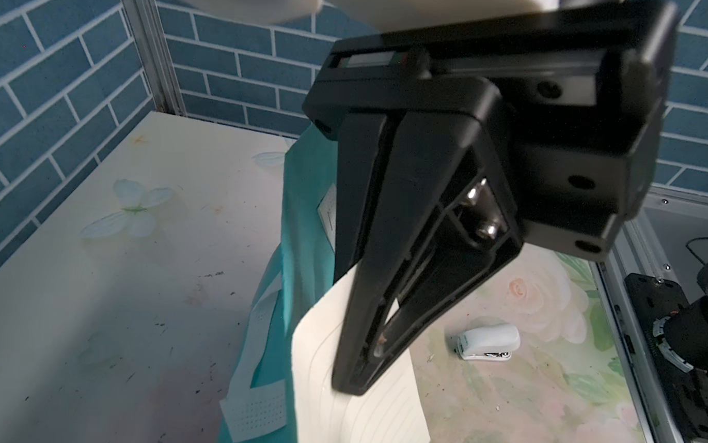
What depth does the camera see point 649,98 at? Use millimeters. 75 millimeters or so.
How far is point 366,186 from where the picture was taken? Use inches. I'd estimate 3.9 inches.
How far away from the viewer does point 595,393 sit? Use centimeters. Point 595,393 sits about 35.0 centimeters away.
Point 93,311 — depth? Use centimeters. 35.5 centimeters.
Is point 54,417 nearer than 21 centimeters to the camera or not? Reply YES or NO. NO
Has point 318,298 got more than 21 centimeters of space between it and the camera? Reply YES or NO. NO
